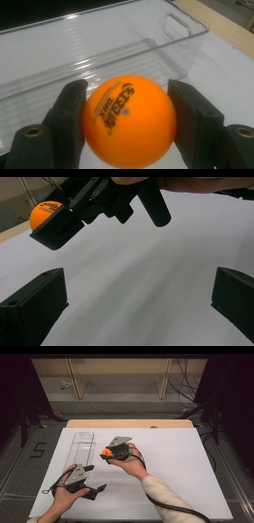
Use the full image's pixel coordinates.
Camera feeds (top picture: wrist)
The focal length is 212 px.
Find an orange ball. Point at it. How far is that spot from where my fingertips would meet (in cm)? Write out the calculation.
Where the fingertips would meet: at (124, 94), depth: about 11.2 cm
Orange ball: at (128, 121), depth: about 7.3 cm
Forward = object depth - fingertip depth = 7.3 - 11.2 = -3.9 cm
Right of the fingertips: about -0.2 cm
Down from the fingertips: about 0.7 cm
Distance = sqrt(forward^2 + right^2 + down^2) = sqrt((-3.9)^2 + (-0.2)^2 + 0.7^2) = 4.0 cm
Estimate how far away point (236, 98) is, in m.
0.26
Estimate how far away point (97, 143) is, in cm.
7.8
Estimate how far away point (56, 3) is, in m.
1.09
